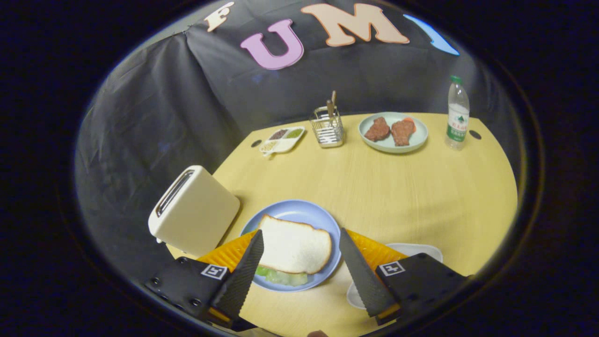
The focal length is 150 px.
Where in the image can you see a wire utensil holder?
[327,126]

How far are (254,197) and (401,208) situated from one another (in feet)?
1.150

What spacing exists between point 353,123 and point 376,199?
0.366 m

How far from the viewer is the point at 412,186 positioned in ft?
0.845

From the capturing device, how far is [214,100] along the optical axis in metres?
0.685

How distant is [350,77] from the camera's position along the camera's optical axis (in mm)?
468

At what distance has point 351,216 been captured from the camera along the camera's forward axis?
0.266 m

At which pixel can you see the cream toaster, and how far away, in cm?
(193, 212), 25.0 cm

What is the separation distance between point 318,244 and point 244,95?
808mm

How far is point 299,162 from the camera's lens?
437 millimetres

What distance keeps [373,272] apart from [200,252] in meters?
0.368

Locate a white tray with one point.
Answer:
[414,250]

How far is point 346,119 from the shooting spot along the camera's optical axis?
0.552m

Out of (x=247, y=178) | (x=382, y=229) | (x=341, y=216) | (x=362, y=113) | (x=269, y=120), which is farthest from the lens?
(x=269, y=120)

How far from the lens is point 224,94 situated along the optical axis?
25.93 inches

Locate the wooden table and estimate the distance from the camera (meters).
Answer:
(398, 197), 0.256 meters

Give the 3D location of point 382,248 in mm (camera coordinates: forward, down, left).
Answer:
(96, 67, -62)

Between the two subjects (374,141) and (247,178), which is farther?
(247,178)

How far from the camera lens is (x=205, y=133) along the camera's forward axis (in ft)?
2.322

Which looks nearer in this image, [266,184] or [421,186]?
[421,186]

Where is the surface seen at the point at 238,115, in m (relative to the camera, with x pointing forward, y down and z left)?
(0.771, -0.393, 0.377)

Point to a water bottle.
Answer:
(456, 113)

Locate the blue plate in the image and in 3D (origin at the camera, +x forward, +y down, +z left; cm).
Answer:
(299, 214), at (29.6, 9.1, 0.8)
